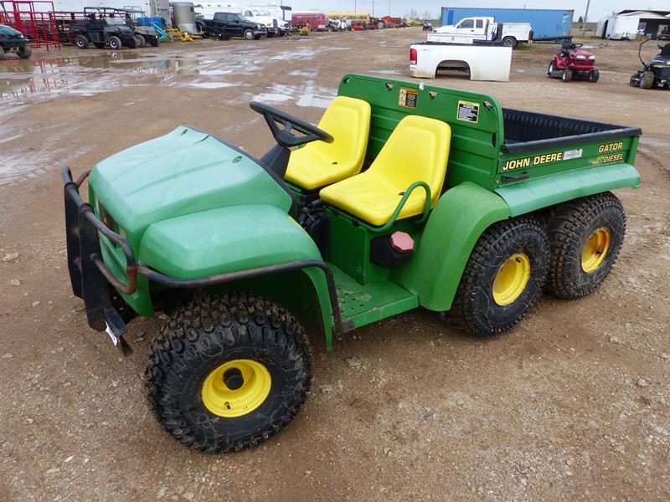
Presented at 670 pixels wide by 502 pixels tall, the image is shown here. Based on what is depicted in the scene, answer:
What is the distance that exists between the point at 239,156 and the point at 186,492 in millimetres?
1618

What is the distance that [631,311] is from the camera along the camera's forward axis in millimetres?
3814

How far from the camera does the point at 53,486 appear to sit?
2320 mm

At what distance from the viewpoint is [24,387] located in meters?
2.90

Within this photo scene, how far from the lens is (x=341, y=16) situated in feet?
221

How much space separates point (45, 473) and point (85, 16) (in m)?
27.0

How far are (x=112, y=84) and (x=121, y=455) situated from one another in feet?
41.5

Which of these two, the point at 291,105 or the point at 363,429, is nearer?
the point at 363,429

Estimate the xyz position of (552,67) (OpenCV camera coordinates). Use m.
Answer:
(7.30, -6.18, 17.89)

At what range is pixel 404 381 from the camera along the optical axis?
305 cm

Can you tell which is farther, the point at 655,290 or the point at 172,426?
the point at 655,290

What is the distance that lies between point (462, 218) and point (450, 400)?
1008mm

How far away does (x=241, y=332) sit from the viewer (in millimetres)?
2320

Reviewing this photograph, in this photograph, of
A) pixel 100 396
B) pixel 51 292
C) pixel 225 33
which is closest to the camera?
pixel 100 396

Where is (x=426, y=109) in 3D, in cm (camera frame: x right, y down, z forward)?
(60, -93, 350)

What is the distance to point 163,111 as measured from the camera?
9859 millimetres

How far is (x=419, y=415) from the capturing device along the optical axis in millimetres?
2803

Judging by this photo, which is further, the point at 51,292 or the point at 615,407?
the point at 51,292

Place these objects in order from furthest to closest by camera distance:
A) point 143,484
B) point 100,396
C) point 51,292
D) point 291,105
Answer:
point 291,105 → point 51,292 → point 100,396 → point 143,484

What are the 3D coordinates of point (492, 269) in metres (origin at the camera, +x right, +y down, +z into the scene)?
(0.96, 0.11, 3.23)

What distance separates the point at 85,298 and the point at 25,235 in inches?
106

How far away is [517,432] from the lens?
2.70 meters

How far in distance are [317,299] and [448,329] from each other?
138 cm
